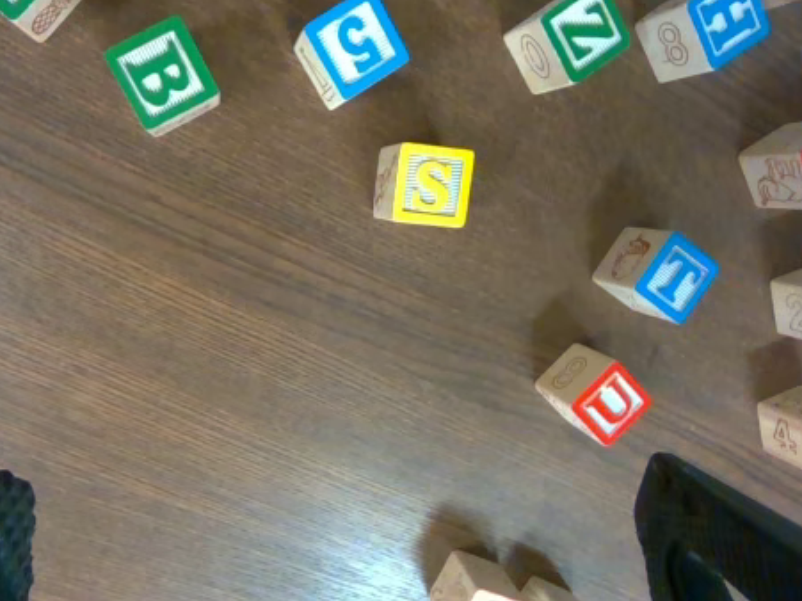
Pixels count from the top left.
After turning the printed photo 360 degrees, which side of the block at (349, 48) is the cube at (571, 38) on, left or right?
Right.
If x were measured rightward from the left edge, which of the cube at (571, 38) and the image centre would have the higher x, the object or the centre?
The object.
